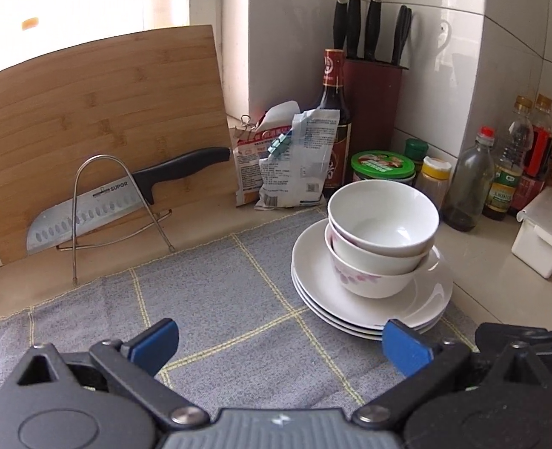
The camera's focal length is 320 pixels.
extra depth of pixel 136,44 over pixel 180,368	2.9 inches.
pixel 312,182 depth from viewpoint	19.0 inches.
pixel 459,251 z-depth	16.8 inches.
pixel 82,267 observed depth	15.2 inches.
